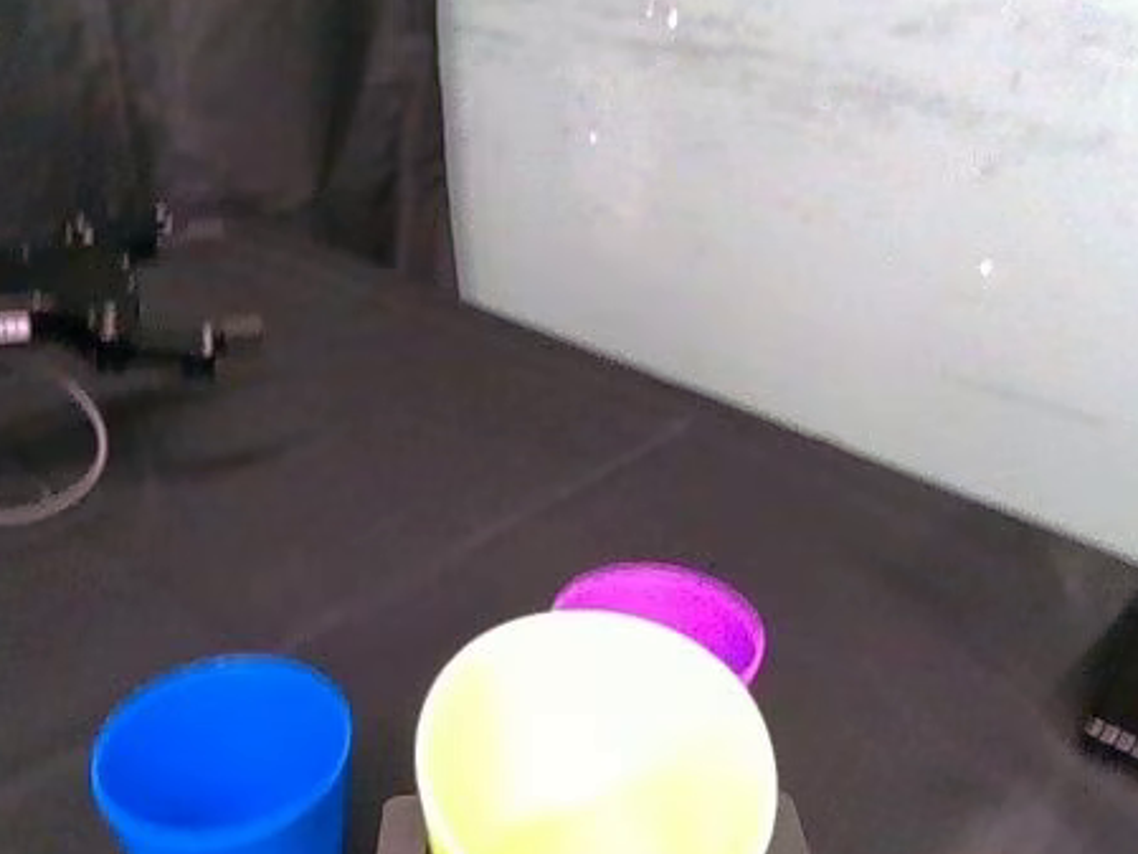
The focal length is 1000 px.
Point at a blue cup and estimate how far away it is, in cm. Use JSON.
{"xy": [224, 764], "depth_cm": 28.9}
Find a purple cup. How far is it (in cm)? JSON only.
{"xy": [680, 599], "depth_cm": 32.7}
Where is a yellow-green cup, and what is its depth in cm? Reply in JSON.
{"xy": [591, 753], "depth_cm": 18.8}
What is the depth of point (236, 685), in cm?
27.8
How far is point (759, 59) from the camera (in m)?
0.81
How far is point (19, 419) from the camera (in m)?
0.57
